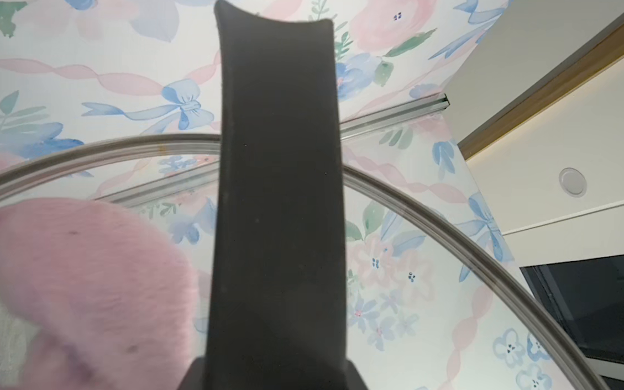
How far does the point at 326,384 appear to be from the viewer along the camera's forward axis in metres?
0.086

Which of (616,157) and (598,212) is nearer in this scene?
(616,157)

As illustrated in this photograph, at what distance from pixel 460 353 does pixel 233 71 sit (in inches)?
31.69

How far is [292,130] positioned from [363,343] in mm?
730

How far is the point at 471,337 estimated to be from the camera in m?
0.782

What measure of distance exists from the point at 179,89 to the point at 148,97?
4.4 cm

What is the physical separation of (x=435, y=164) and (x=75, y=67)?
0.732m

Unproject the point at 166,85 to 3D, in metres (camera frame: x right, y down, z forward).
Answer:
(-0.199, -0.139, 0.471)

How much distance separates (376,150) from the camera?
857 millimetres

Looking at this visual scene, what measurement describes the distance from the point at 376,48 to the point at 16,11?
48.0 centimetres

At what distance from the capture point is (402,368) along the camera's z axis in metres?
0.758

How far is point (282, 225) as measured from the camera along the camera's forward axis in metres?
0.090

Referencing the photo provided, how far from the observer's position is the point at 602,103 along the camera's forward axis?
5.470 feet

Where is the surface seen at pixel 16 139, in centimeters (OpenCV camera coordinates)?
(-39.5, -6.9, 44.9)

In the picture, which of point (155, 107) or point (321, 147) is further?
point (155, 107)

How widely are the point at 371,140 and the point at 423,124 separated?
5.25 inches

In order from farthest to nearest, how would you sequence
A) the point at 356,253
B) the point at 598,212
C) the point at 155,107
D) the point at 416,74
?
1. the point at 598,212
2. the point at 356,253
3. the point at 416,74
4. the point at 155,107

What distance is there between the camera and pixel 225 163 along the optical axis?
89mm

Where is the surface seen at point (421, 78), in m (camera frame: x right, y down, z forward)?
(0.219, -0.227, 0.771)

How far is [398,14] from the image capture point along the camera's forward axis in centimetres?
53.4

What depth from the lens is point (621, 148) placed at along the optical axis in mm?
1668

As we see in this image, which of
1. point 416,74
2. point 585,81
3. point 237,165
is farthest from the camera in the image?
point 585,81

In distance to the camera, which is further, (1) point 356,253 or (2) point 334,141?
(1) point 356,253
